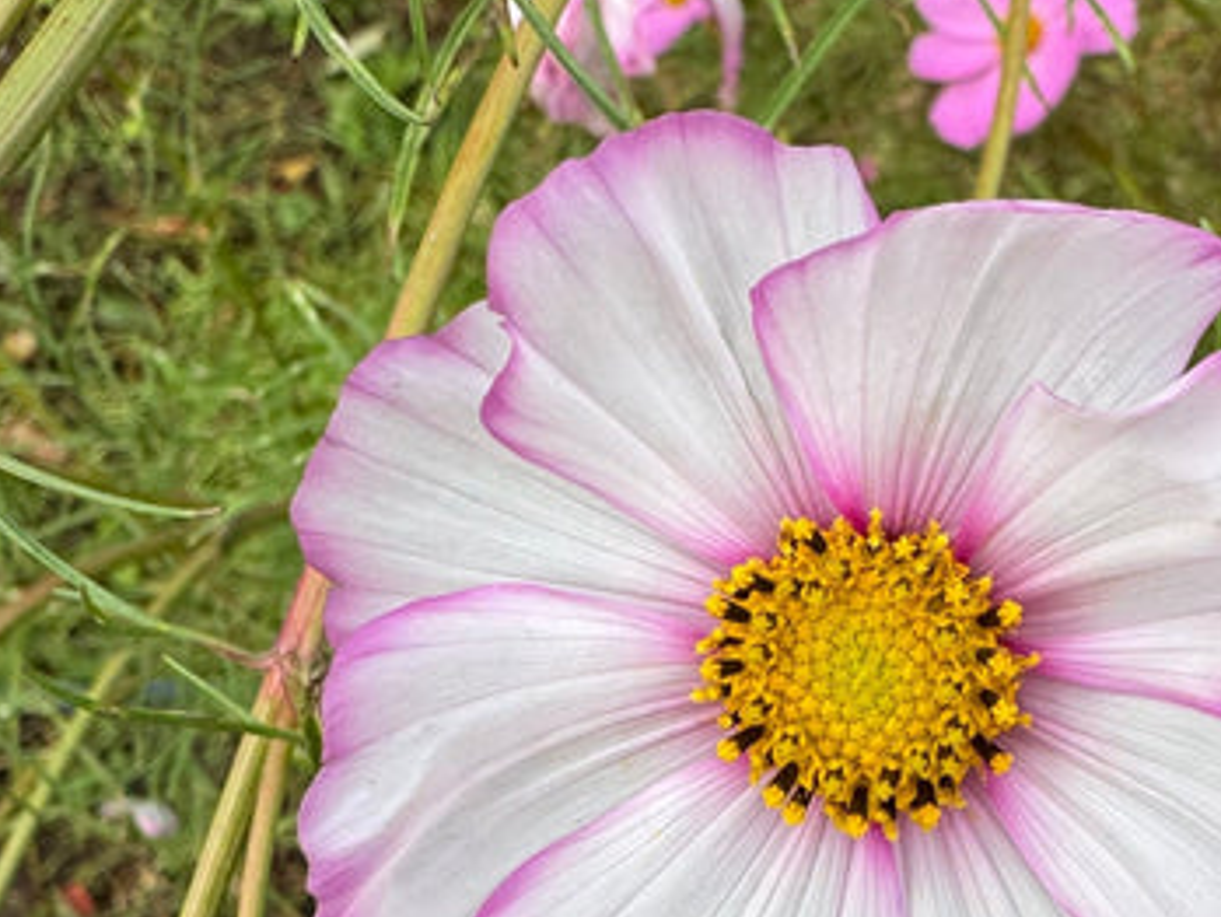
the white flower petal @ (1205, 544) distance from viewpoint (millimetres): 162
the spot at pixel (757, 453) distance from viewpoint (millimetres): 175
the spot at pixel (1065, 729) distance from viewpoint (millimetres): 181
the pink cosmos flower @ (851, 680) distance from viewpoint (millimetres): 179
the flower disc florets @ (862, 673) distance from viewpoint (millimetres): 179
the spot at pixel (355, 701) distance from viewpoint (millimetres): 165
